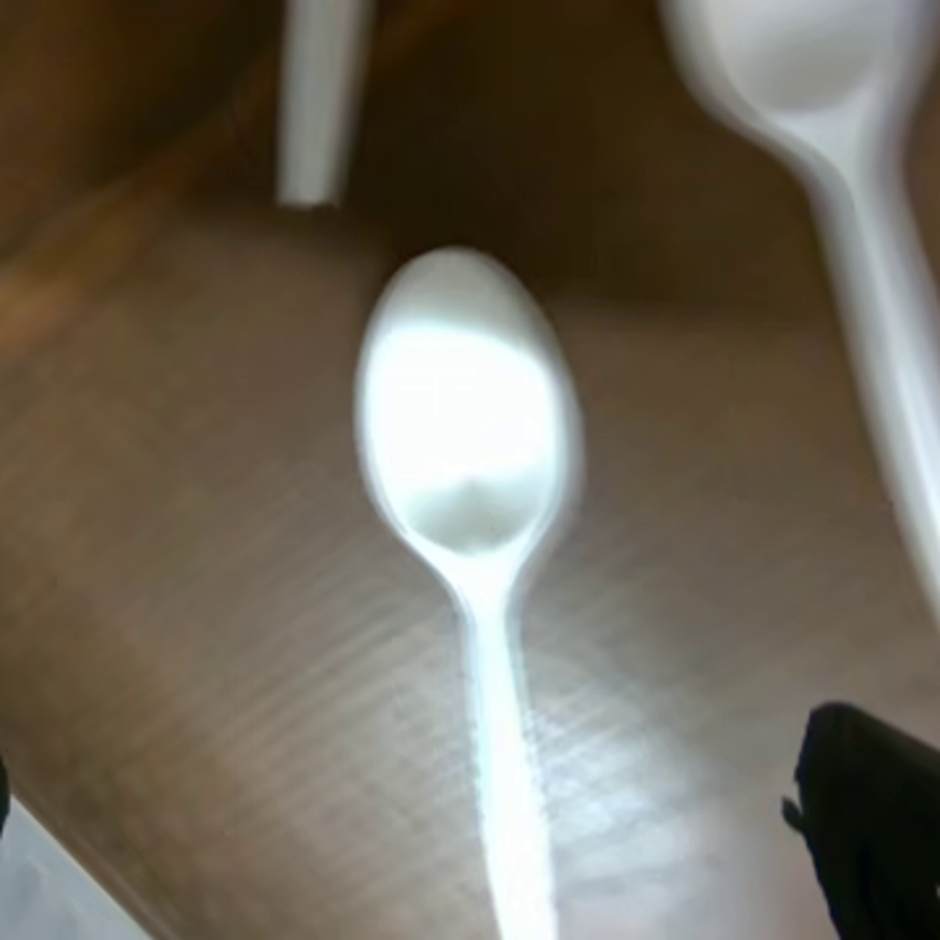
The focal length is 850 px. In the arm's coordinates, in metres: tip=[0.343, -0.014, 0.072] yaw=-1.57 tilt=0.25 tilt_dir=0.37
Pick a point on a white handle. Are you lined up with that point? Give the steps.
White handle: at (923, 421)
Where the gripper would land: (421, 560)
Error right in the picture ~ 0.094 m
Error up in the picture ~ 0.031 m
Picture right, in the arm's axes = (cos(yaw), sin(yaw)) = (cos(-1.57), sin(-1.57)) = (0.001, -1.000)
Picture up, in the arm's axes = (-sin(yaw), cos(yaw)) = (1.000, 0.001)
Move = error right * picture right + error up * picture up = 0.094 * (0.001, -1.000) + 0.031 * (1.000, 0.001) = (0.031, -0.094) m
Target = tip + move = (0.343, -0.014) + (0.031, -0.094) = (0.374, -0.108) m
Length of the move = sqrt(0.031**2 + (-0.094)**2) = 0.099 m
Lined up (within 0.02 m)? 0.099 >= 0.02, so no
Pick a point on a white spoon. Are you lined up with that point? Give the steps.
White spoon: at (471, 439)
Where the gripper would land: (421, 560)
Error right in the picture ~ 0.009 m
Error up in the picture ~ 0.025 m
Picture right, in the arm's axes = (cos(yaw), sin(yaw)) = (cos(-1.57), sin(-1.57)) = (0.001, -1.000)
Picture up, in the arm's axes = (-sin(yaw), cos(yaw)) = (1.000, 0.001)
Move = error right * picture right + error up * picture up = 0.009 * (0.001, -1.000) + 0.025 * (1.000, 0.001) = (0.025, -0.009) m
Target = tip + move = (0.343, -0.014) + (0.025, -0.009) = (0.368, -0.023) m
Length of the move = sqrt(0.025**2 + (-0.009)**2) = 0.027 m
Lined up (within 0.02 m)? 0.027 >= 0.02, so no
